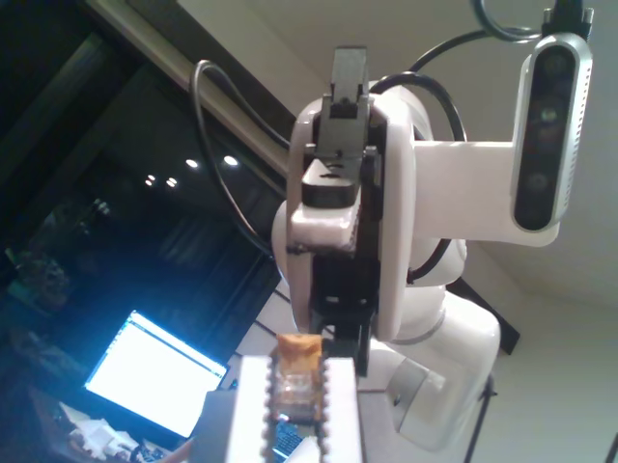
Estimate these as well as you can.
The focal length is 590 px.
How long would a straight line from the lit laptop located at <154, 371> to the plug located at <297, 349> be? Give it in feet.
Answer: 7.0 ft
